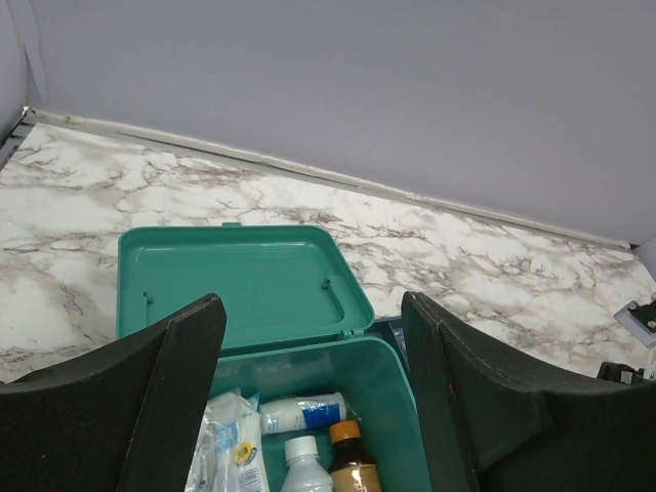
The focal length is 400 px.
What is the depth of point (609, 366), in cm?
33.0
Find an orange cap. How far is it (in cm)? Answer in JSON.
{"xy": [346, 429], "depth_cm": 37.8}
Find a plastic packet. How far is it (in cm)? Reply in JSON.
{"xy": [229, 461], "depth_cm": 29.5}
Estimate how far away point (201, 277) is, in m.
0.381
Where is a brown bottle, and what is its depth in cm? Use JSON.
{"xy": [354, 474], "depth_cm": 34.7}
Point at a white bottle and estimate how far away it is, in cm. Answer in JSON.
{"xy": [305, 477], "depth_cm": 33.8}
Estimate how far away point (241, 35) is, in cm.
50.6
